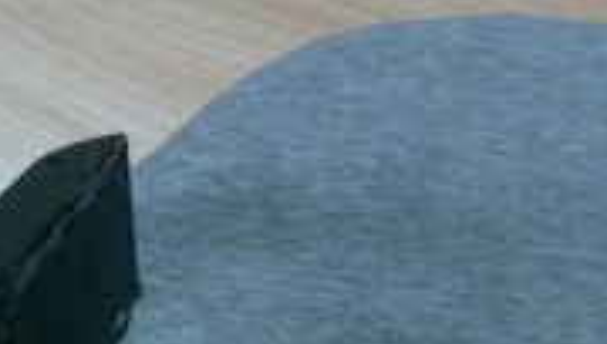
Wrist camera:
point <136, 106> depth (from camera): 0.191 metres.
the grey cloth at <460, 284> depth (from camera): 0.165 metres.
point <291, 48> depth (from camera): 0.203 metres.
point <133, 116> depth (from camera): 0.189 metres.
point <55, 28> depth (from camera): 0.203 metres.
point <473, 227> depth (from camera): 0.170 metres.
